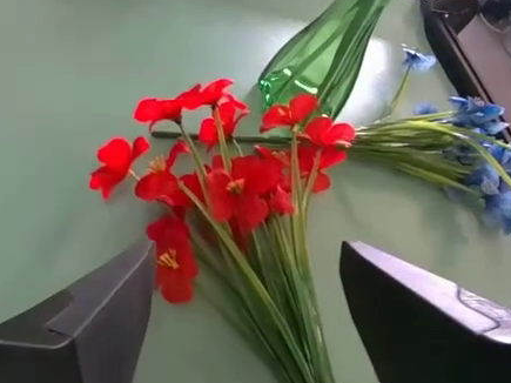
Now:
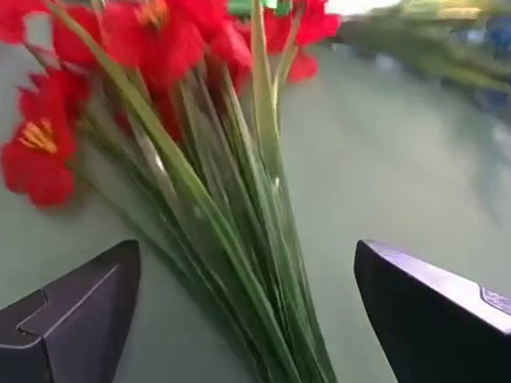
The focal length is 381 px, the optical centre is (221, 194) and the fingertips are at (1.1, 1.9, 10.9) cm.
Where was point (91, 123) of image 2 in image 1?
[194, 244]
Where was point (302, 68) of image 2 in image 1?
[321, 182]
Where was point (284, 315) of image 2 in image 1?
[311, 362]
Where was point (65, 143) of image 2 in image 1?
[183, 264]
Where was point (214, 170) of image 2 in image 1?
[271, 279]
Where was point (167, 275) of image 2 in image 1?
[243, 344]
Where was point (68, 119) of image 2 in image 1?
[184, 246]
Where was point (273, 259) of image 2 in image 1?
[305, 329]
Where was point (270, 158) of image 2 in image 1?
[304, 268]
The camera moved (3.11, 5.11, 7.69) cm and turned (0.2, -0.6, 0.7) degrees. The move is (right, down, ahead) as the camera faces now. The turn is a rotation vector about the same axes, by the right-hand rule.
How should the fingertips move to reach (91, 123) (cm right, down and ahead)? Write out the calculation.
Match in image 1: (194, 244)
Lens distortion: small
Without the rotation = (194, 244) rotated by (-0.2, 0.6, -0.7) degrees = (199, 246)
Disparity in y = 246 − 123 = 123 px
Pixels from centre = 246 − 194 = 52 px
Depth = (focal length × move down − pixels from centre × move ahead) ÷ disparity = (381 × 5.11 − 52 × 7.69) ÷ 123 = (1946.91 − 399.88) ÷ 123 = 1547.03 ÷ 123 = 12.6 cm
Right of the camera = (x − centre x) × depth ÷ focal length = (91 − 221) × 12.6 ÷ 381 = -4.3 cm
Down from the camera = (y − centre y) × depth ÷ focal length = (123 − 194) × 12.6 ÷ 381 = -2.3 cm
Offset = (right, down, depth) − fingertips = (-4.3, -2.3, 12.6) − (1.1, 1.9, 10.9) = (-5.4, -4.2, 1.7) cm
Between the fingers? no
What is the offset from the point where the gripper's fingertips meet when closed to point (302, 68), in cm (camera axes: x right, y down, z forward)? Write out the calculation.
Match in image 1: (321, 182)
Lens distortion: small
Without the rotation = (321, 182) rotated by (-0.2, 0.6, -0.7) degrees = (325, 182)
Disparity in y = 182 − 68 = 114 px
Pixels from centre = 182 − 194 = -12 px
Depth = (focal length × move down − pixels from centre × move ahead) ÷ disparity = (381 × 5.11 − (-12) × 7.69) ÷ 114 = (1946.91 − (-92.28)) ÷ 114 = 2039.19 ÷ 114 = 17.9 cm
Right of the camera = (x − centre x) × depth ÷ focal length = (302 − 221) × 17.9 ÷ 381 = 3.8 cm
Down from the camera = (y − centre y) × depth ÷ focal length = (68 − 194) × 17.9 ÷ 381 = -5.9 cm
Offset = (right, down, depth) − fingertips = (3.8, -5.9, 17.9) − (1.1, 1.9, 10.9) = (2.7, -7.8, 7.0) cm
Between the fingers? no
